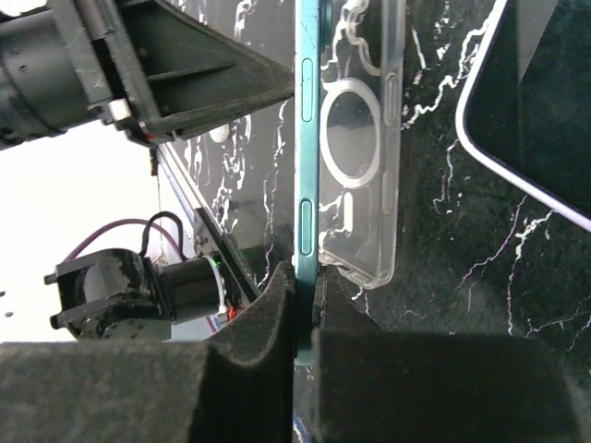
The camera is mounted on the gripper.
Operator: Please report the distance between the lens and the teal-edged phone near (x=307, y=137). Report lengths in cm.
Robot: 11.6 cm or so.
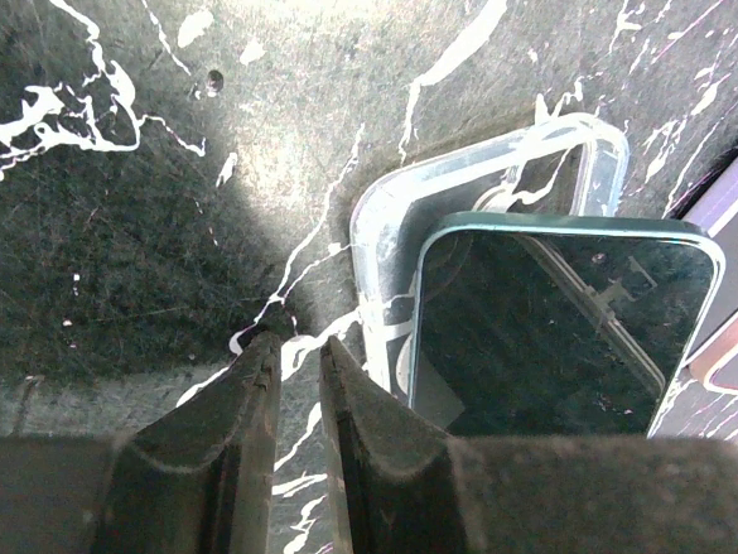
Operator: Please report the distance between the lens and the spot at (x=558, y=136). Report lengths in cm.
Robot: 15.3 cm or so.
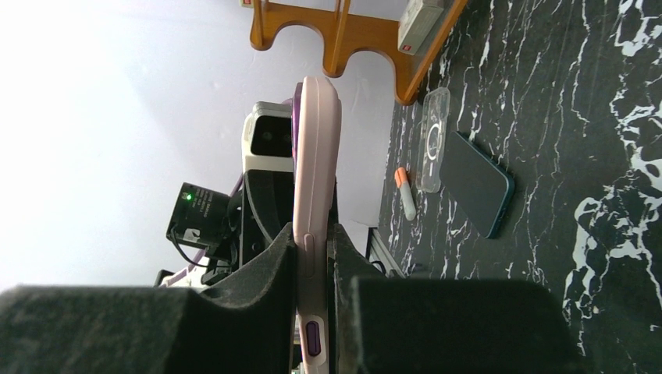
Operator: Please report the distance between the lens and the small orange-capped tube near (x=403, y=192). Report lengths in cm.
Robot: 60.5 cm or so.
